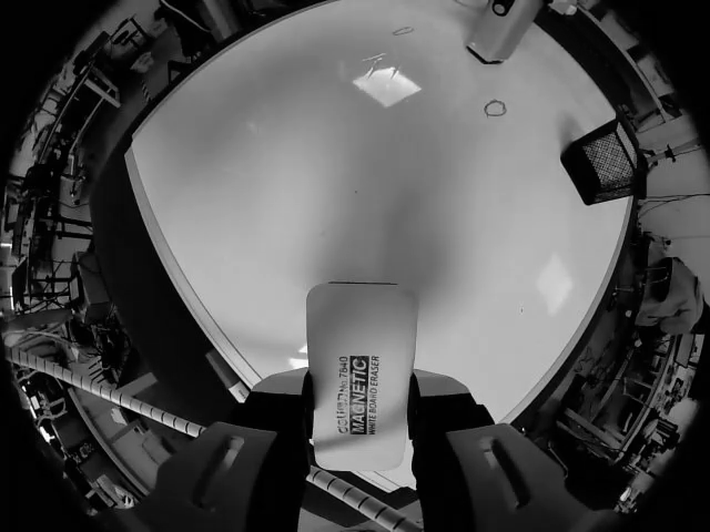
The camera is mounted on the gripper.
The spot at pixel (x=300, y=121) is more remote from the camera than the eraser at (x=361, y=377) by 7.7 cm.
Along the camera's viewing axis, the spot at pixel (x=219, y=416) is 16.9 cm out.
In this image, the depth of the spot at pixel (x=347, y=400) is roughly 9.2 cm.
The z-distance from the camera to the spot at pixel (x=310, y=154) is 17.1 cm.
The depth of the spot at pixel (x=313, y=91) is 17.0 cm.
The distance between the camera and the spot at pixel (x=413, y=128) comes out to 17.3 cm.
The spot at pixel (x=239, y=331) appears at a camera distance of 17.0 cm.
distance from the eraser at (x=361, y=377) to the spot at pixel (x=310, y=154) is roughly 16.6 cm
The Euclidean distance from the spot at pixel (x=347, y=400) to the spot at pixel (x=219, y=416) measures 17.9 cm.
